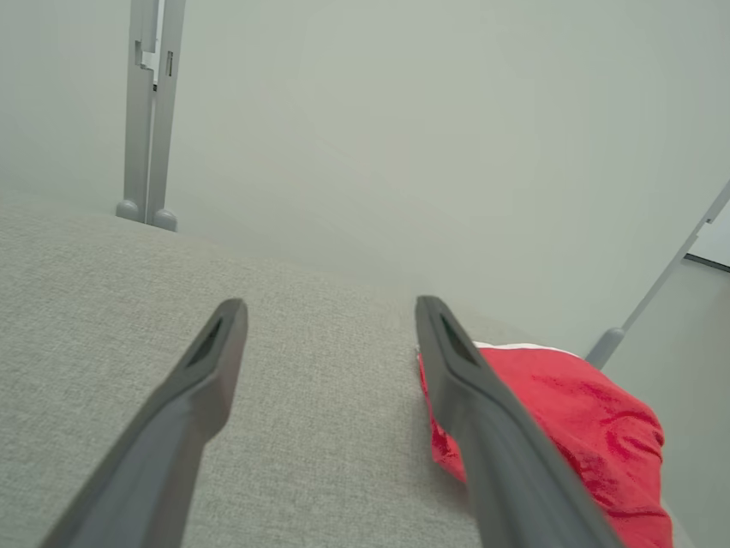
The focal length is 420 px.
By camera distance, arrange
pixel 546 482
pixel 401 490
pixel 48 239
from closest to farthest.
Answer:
pixel 546 482 < pixel 401 490 < pixel 48 239

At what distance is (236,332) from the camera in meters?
0.096

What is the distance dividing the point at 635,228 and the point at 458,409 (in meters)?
0.884

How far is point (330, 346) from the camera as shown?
34.2 cm

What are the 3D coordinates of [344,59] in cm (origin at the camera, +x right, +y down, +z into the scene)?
(-3.0, -32.7, 64.7)

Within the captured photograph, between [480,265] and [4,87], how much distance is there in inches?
34.85

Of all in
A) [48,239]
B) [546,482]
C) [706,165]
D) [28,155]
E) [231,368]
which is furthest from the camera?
[706,165]

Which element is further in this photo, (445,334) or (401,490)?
(401,490)

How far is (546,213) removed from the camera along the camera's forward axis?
0.796m

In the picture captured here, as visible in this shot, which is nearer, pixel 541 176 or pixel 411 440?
pixel 411 440

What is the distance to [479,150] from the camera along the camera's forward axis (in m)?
0.731

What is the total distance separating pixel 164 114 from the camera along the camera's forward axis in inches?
26.09

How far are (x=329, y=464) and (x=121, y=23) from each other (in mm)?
699

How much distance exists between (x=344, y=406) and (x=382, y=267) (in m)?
0.545

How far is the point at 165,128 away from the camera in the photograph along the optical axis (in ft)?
2.210

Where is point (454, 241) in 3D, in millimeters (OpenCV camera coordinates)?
(164, -60, 808)

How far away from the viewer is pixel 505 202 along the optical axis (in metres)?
0.780

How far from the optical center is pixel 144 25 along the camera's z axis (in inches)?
23.70

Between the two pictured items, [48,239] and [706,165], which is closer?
[48,239]

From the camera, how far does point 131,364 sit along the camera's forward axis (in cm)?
25.1

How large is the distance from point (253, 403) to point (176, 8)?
61.7cm

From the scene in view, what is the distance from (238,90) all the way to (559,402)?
61.4 centimetres

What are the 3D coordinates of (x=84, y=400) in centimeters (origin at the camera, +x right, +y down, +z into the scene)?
(-15.6, 7.1, 21.8)
